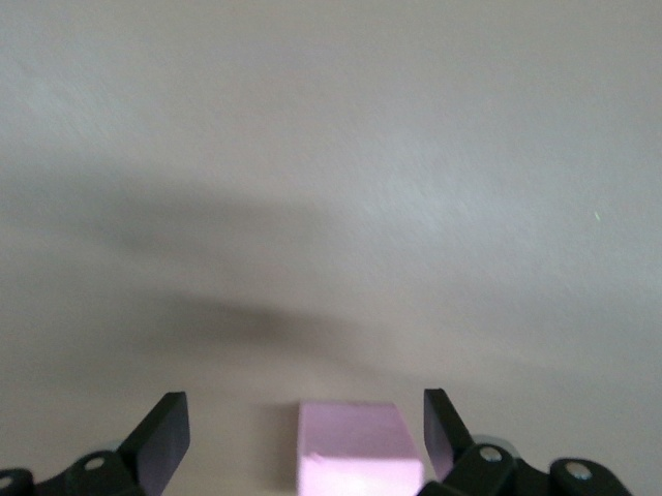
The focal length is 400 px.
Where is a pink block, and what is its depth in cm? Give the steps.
Location: (357, 450)
Opposite edges: (298, 448), (415, 448)
Apparent size = 415 − 298 = 117 px
True size ≈ 6.6 cm
Distance = focal length × true size ÷ apparent size = 400 × 6.6 ÷ 117 = 22.6 cm
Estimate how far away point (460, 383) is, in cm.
26.6
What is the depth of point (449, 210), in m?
0.252
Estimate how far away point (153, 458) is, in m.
0.119
